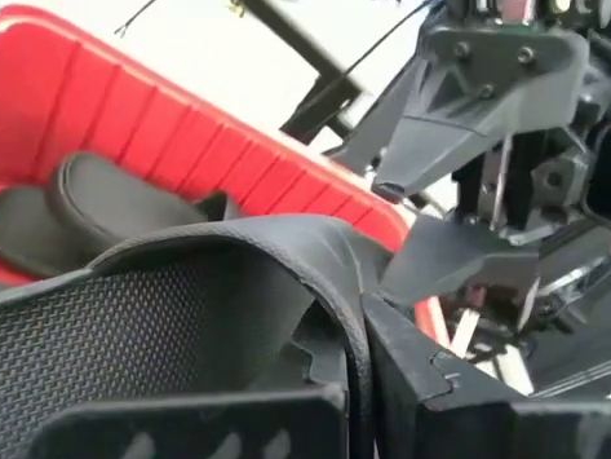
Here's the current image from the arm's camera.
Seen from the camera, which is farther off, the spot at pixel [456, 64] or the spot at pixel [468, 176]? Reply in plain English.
Of the spot at pixel [456, 64] and the spot at pixel [468, 176], the camera is farther from the spot at pixel [468, 176].
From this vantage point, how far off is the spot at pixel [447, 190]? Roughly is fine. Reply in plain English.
The spot at pixel [447, 190] lies at roughly 204 mm from the camera.
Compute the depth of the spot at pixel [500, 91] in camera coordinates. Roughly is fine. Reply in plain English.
In this image, the depth of the spot at pixel [500, 91] is roughly 150 mm.
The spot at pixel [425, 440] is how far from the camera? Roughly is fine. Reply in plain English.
The distance between the lens and the spot at pixel [425, 440] is 57 mm.
